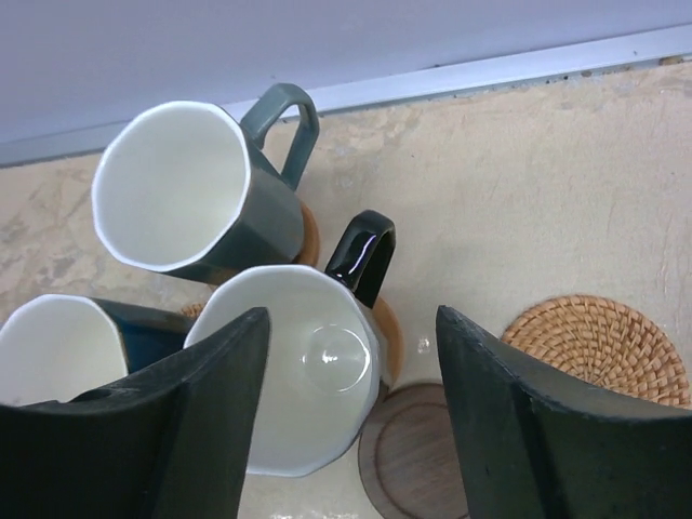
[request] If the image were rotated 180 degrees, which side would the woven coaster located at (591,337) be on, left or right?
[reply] left
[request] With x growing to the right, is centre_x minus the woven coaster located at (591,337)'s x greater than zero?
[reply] no
